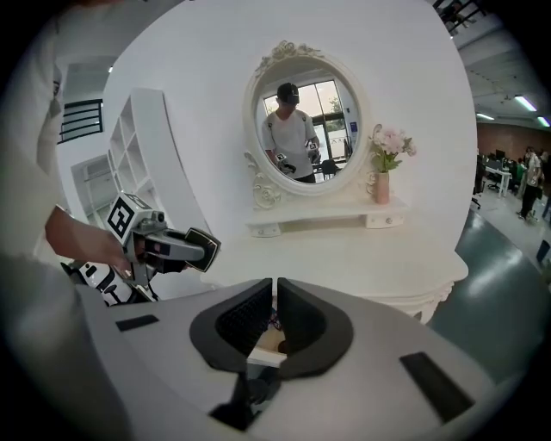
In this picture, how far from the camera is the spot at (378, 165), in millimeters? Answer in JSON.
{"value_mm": 423}
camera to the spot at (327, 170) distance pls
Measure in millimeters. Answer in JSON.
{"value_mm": 564}
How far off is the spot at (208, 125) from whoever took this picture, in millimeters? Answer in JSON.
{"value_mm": 589}
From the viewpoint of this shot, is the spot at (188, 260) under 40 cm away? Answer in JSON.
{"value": true}
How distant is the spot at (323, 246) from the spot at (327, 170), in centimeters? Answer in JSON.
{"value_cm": 34.7}
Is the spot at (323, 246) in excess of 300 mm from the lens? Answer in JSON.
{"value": true}
